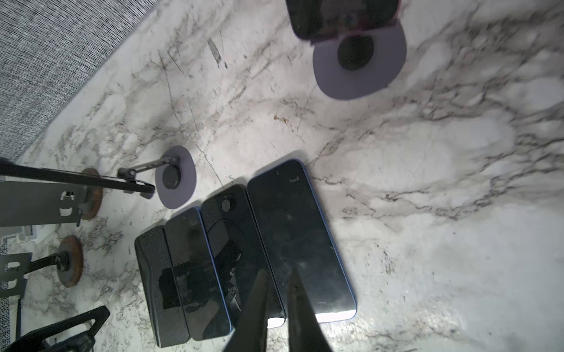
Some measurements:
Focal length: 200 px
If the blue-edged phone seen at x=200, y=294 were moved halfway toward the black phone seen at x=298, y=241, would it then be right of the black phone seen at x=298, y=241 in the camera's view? no
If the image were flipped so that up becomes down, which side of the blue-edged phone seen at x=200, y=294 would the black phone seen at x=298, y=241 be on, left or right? right
